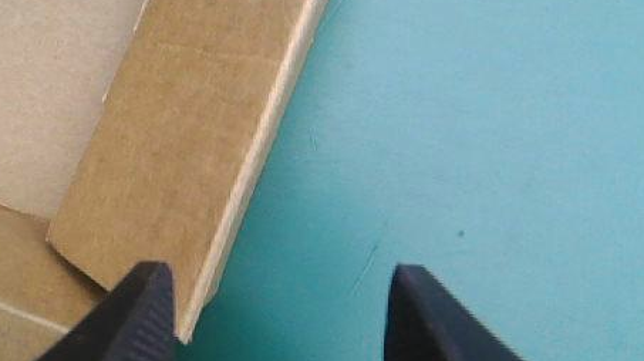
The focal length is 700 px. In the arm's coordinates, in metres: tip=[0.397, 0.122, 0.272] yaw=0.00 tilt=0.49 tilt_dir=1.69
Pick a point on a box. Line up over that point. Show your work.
Box: pixel (68, 12)
Going straight down, the gripper lands at: (297, 255)
Offset right in the image ≈ -0.103 m
Offset up in the image ≈ 0.105 m
Image right, in the arm's axes = (cos(yaw), sin(yaw)) = (cos(0.00), sin(0.00)) = (1.000, 0.000)
Image up, in the arm's axes = (-sin(yaw), cos(yaw)) = (0.000, 1.000)
Move = offset right * image right + offset up * image up = -0.103 * (1.000, 0.000) + 0.105 * (0.000, 1.000) = (-0.103, 0.105) m
New position = tip + move = (0.397, 0.122) + (-0.103, 0.105) = (0.294, 0.227) m
Length of the move = sqrt((-0.103)^2 + 0.105^2) = 0.147 m
Already lined up (within 0.02 m)? 0.147 >= 0.02, so no
